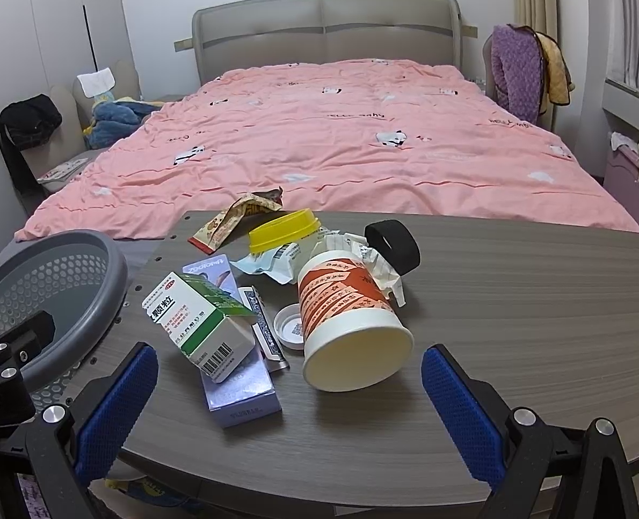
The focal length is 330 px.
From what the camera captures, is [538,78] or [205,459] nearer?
[205,459]

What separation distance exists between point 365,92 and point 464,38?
1316 millimetres

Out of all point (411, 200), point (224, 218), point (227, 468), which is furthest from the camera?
point (411, 200)

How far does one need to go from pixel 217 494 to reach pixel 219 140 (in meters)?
0.91

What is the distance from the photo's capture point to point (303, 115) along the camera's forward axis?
3.419 ft

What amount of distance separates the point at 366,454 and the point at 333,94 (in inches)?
54.67

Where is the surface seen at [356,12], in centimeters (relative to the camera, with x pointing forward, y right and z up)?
(173.3, 28.5, 163.6)

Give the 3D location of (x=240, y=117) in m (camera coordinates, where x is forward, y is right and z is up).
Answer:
(1.089, -0.277, 0.512)

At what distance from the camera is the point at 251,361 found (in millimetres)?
206

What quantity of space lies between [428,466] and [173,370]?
0.660ft

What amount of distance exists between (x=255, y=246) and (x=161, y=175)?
634 millimetres

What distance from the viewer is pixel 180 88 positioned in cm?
225.8

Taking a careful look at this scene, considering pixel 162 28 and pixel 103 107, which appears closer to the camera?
pixel 103 107

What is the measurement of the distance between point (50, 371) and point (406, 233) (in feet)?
1.06

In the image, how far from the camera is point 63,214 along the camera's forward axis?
702 millimetres

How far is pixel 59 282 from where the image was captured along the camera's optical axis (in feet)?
1.26

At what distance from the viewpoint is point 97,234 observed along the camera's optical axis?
35.3 centimetres

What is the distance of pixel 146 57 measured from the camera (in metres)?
2.10

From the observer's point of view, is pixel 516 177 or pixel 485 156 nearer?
pixel 516 177

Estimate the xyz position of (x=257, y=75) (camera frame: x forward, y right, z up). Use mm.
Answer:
(1801, -366, 1144)

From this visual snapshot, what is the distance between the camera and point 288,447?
0.19 m

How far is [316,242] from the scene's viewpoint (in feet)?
1.00

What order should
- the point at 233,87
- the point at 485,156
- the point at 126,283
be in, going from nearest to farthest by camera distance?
the point at 126,283
the point at 485,156
the point at 233,87
